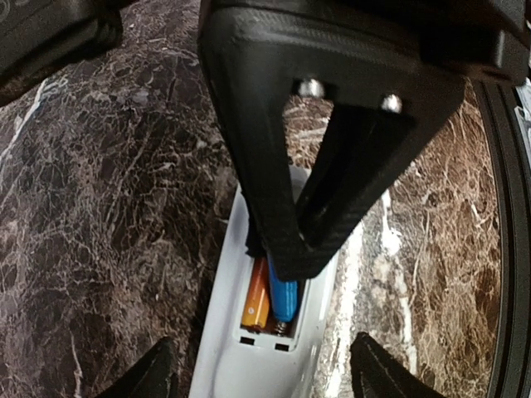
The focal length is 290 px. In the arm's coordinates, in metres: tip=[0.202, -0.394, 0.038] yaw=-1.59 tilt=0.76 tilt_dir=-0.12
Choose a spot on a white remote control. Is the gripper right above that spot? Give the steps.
White remote control: pixel (250, 365)
Going straight down, the gripper lands at: (263, 348)
Gap right in the picture ~ -0.005 m
Gap up in the picture ~ -0.007 m
Picture right, in the arm's axes = (cos(yaw), sin(yaw)) = (cos(-1.59), sin(-1.59)) = (-0.019, -1.000)
Picture up, in the arm's axes = (-sin(yaw), cos(yaw)) = (1.000, -0.019)
Move = gap right * picture right + gap up * picture up = -0.005 * (-0.019, -1.000) + (-0.007) * (1.000, -0.019) = (-0.007, 0.005) m
Goal = tip + move = (0.202, -0.394) + (-0.007, 0.005) = (0.195, -0.389) m
Distance to move = sqrt((-0.007)**2 + 0.005**2) = 0.009 m
Lined up (within 0.02 m)? 0.009 < 0.02, so yes
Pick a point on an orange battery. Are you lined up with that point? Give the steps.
Orange battery: pixel (255, 301)
Going straight down, the gripper lands at: (263, 348)
Gap right in the picture ~ -0.002 m
Gap up in the picture ~ 0.018 m
Picture right, in the arm's axes = (cos(yaw), sin(yaw)) = (cos(-1.59), sin(-1.59)) = (-0.019, -1.000)
Picture up, in the arm's axes = (-sin(yaw), cos(yaw)) = (1.000, -0.019)
Move = gap right * picture right + gap up * picture up = -0.002 * (-0.019, -1.000) + 0.018 * (1.000, -0.019) = (0.018, 0.002) m
Goal = tip + move = (0.202, -0.394) + (0.018, 0.002) = (0.220, -0.392) m
Distance to move = sqrt(0.018**2 + 0.002**2) = 0.018 m
Lined up (within 0.02 m)? 0.018 < 0.02, so yes
